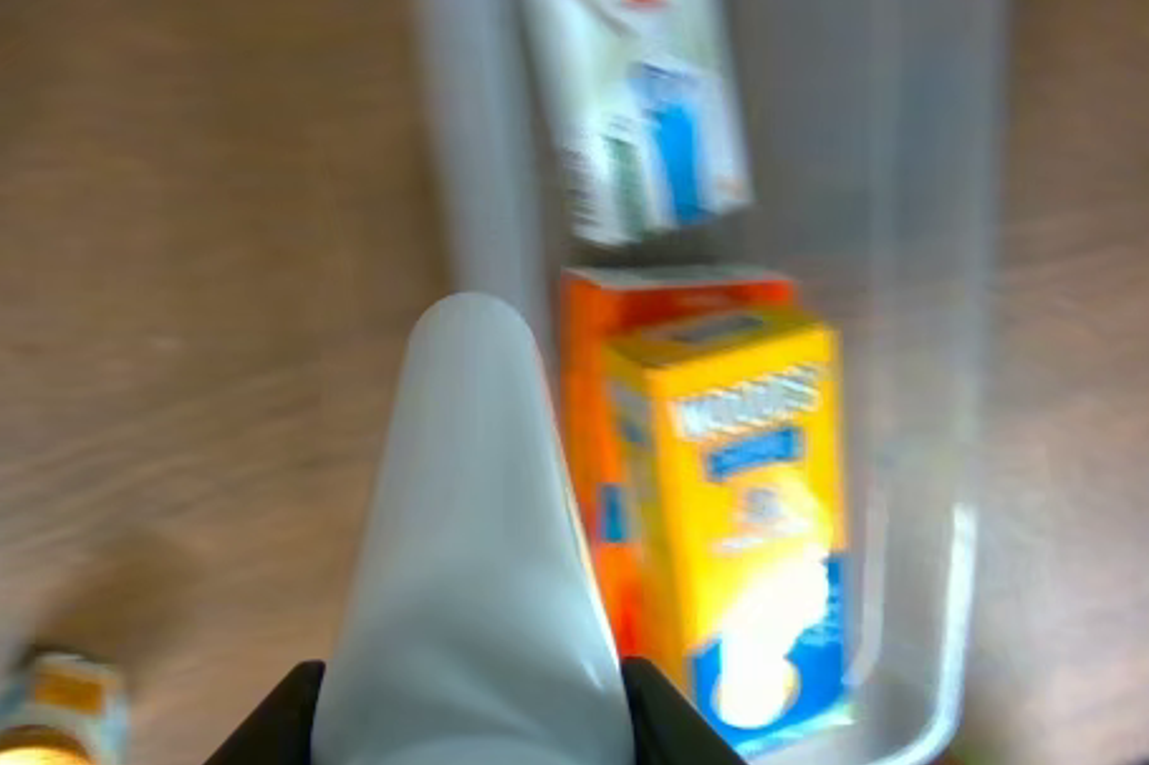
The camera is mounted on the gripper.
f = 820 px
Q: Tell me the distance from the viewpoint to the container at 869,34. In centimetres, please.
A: 30.0 centimetres
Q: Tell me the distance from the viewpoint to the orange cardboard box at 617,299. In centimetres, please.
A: 25.8 centimetres
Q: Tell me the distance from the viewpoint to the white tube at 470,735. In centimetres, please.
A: 7.4 centimetres
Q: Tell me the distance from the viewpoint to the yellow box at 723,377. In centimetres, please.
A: 22.7 centimetres
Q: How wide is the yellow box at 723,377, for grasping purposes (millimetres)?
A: 63 millimetres
